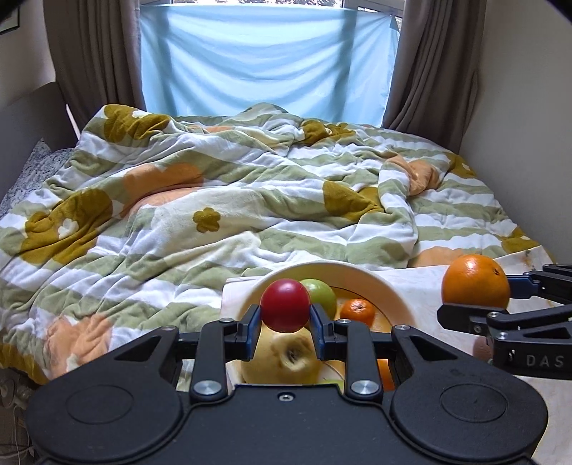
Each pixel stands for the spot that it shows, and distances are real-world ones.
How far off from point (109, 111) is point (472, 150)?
1610 millimetres

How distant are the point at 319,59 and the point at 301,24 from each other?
20.6cm

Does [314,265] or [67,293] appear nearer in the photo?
[314,265]

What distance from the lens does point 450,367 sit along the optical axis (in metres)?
0.063

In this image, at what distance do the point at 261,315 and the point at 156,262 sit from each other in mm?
477

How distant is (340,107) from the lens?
127.1cm

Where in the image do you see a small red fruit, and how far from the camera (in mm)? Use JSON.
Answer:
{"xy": [285, 304], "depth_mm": 135}

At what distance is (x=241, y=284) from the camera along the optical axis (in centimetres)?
31.3

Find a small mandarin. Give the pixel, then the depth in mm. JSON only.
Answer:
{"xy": [358, 311], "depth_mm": 251}

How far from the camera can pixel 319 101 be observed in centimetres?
123.8

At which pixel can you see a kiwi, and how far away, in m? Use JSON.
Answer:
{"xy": [481, 349], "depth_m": 0.229}

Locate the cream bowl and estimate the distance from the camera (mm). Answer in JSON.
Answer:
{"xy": [375, 283], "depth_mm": 282}

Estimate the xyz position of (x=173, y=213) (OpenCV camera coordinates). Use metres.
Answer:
(-0.262, -0.087, 0.582)

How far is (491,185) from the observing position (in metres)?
0.954

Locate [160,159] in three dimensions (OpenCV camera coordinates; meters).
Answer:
(-0.354, -0.255, 0.662)

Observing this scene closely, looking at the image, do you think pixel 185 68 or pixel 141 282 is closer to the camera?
pixel 141 282

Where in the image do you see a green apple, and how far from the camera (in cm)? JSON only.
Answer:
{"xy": [320, 295], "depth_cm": 24.1}

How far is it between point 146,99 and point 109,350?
48.36 inches

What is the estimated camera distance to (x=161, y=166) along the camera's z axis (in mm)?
648

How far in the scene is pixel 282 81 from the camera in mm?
1143

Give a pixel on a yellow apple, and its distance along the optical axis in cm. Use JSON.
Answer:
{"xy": [282, 361], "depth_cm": 18.7}

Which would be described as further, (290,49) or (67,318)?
(290,49)

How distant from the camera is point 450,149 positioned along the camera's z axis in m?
1.183
